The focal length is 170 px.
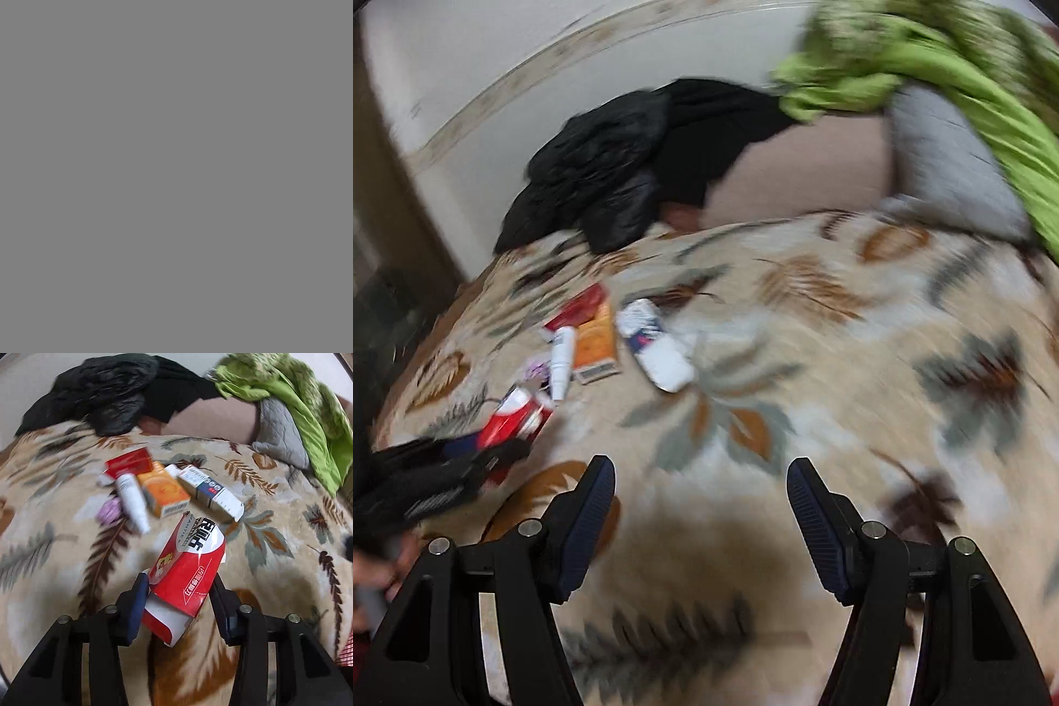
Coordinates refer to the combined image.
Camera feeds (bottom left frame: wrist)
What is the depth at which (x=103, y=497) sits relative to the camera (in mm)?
229

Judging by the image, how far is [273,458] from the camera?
0.513 meters

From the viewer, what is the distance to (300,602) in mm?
166

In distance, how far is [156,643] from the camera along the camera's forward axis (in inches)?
4.90

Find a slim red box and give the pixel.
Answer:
(129,463)

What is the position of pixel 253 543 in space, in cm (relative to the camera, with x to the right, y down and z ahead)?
(11.3, 2.0, 22.5)

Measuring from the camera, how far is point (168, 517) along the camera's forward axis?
23.2 cm

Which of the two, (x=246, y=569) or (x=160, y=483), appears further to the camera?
(x=160, y=483)

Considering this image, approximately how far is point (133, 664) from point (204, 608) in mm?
90

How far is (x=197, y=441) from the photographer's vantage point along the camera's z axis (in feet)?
1.491

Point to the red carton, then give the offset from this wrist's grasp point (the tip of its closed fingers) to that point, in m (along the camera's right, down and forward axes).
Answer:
(188, 578), offset (0.005, -0.010, -0.036)

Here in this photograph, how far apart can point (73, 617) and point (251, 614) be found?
0.154m

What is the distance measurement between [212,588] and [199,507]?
17.1 centimetres

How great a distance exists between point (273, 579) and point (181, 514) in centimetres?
15.8

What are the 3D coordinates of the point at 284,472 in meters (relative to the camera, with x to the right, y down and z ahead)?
(0.361, -0.193, 0.453)

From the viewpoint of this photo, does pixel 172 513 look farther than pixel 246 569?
Yes

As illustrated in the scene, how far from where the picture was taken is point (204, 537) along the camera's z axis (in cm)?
10.5

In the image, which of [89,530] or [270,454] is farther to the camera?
[270,454]

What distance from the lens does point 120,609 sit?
7.5 cm
